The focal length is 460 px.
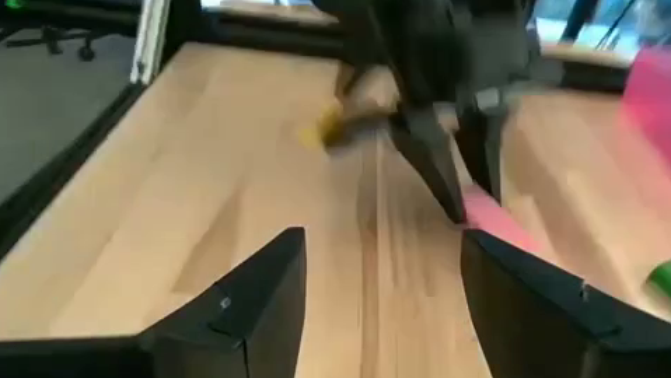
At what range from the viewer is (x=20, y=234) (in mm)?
296

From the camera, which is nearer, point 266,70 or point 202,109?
point 202,109

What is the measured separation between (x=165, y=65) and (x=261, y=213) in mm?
258

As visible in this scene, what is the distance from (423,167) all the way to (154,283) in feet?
0.625

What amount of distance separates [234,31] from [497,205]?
378mm

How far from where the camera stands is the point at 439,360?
0.843 feet

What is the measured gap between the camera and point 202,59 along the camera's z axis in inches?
20.31

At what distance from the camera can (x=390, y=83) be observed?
1.701 feet

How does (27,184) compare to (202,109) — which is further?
(202,109)

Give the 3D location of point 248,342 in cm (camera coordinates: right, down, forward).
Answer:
(-1.1, 2.0, 6.2)

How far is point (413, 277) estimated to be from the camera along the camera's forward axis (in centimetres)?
30.1

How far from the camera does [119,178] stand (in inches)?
13.62

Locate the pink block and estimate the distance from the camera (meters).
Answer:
(499, 220), 0.321 meters

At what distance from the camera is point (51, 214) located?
1.020 ft

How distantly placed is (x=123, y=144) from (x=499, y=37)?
29.9 cm

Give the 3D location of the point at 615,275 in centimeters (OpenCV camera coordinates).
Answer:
(20.0, 6.1, 31.9)

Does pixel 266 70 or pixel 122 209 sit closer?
pixel 122 209

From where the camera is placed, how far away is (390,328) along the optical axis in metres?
0.270
